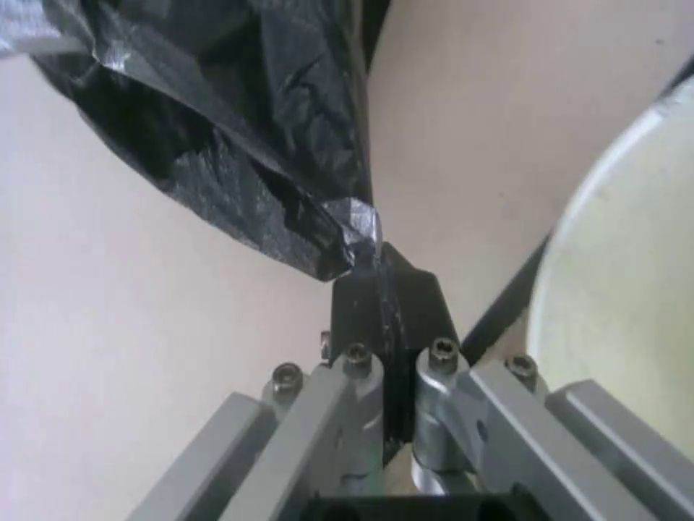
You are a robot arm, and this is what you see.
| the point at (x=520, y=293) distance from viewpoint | 0.56m |
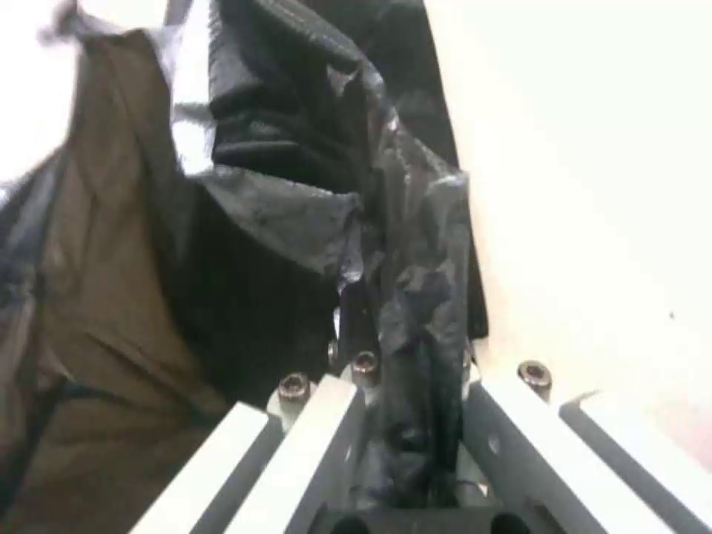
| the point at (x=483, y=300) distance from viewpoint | 0.35m |
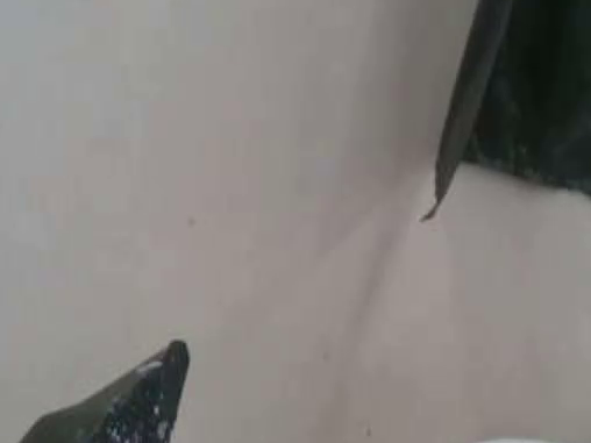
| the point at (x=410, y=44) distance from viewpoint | 0.44m |
